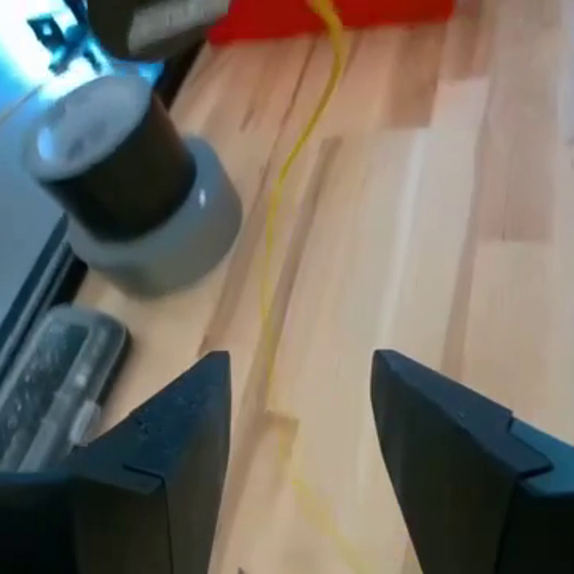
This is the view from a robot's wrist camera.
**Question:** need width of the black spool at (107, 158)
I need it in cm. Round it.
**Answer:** 10 cm

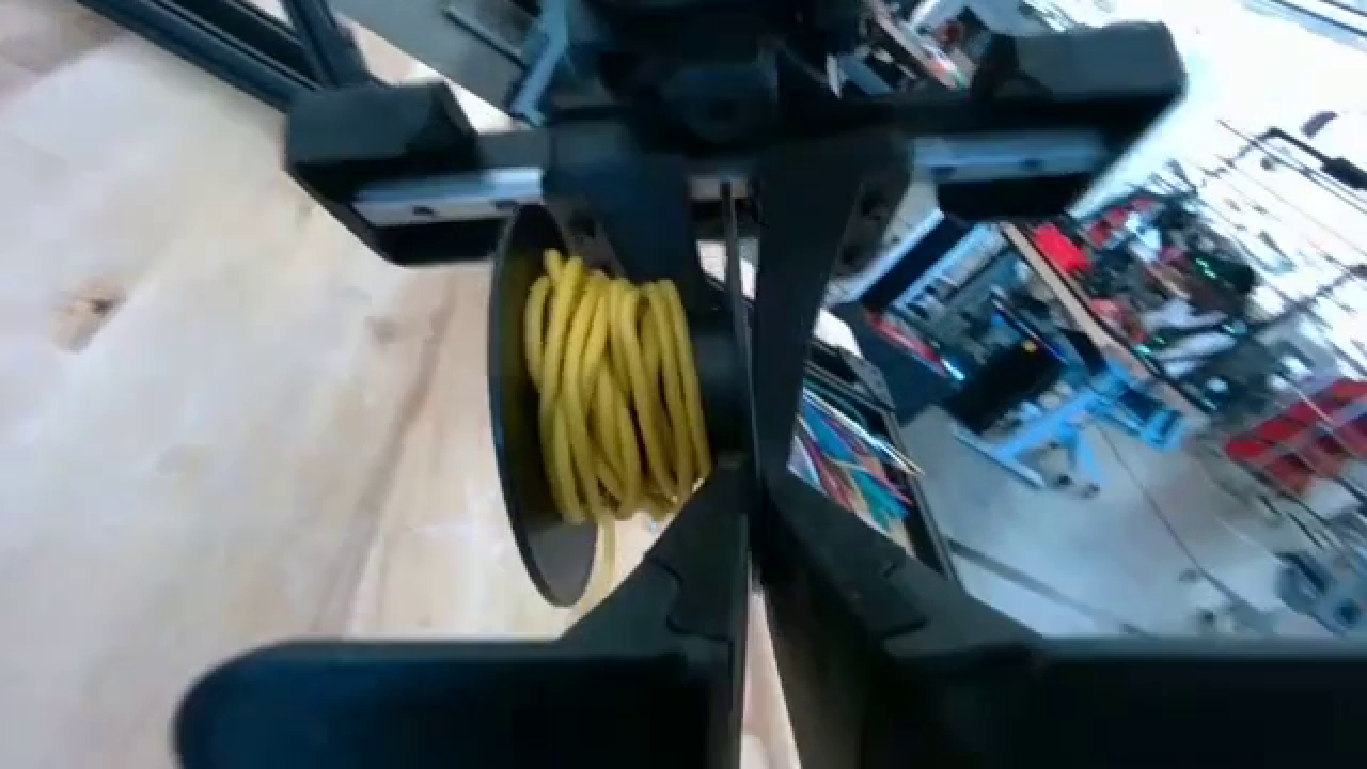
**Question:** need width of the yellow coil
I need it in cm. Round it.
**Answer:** 3 cm

